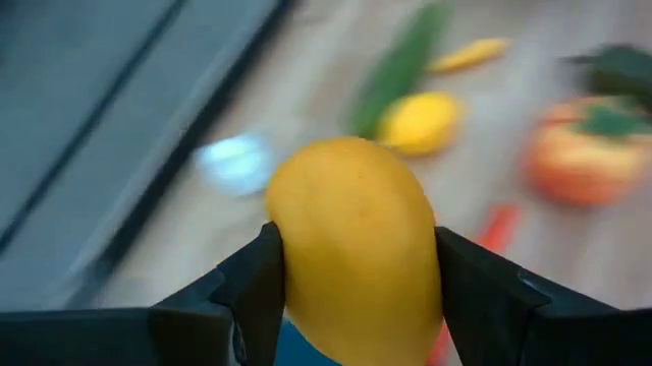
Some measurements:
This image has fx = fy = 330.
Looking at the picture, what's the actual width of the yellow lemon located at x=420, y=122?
Roughly 0.064 metres

